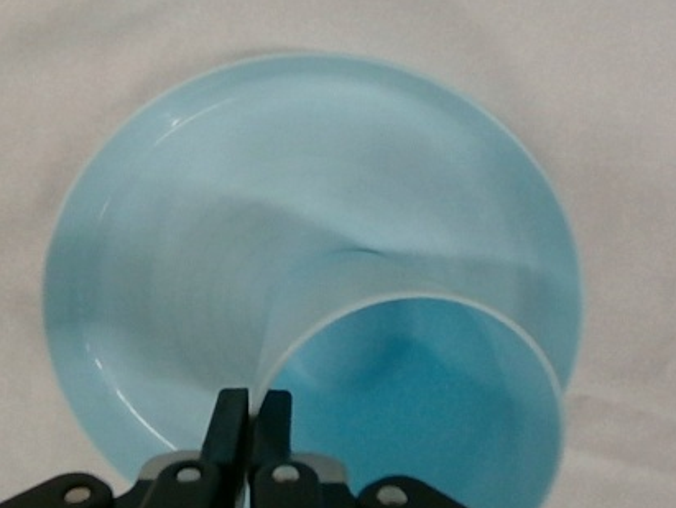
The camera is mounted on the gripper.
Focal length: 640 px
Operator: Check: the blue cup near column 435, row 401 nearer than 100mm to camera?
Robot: No
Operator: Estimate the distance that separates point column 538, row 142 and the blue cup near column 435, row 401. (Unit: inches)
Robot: I get 3.7in.
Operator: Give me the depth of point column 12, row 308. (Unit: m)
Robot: Somewhere near 0.232m.
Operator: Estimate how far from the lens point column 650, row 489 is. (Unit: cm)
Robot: About 27.1cm from the camera.
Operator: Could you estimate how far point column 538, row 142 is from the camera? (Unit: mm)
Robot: 220mm or so.
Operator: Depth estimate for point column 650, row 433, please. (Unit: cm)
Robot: About 26.2cm from the camera.
